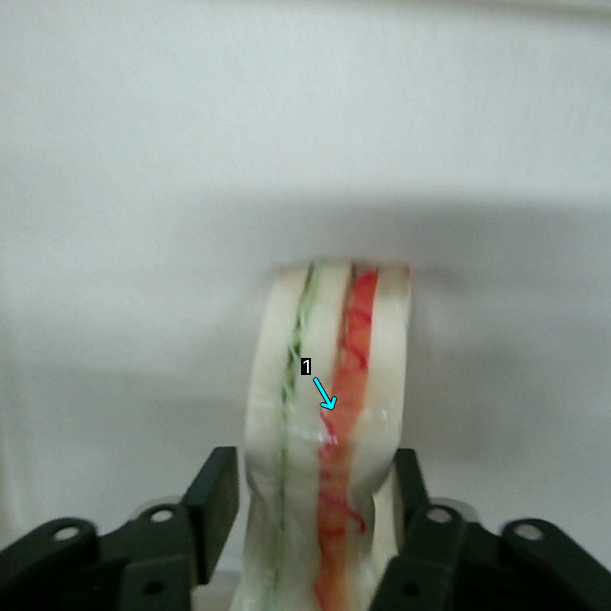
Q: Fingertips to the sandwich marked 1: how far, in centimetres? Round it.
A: 3 cm
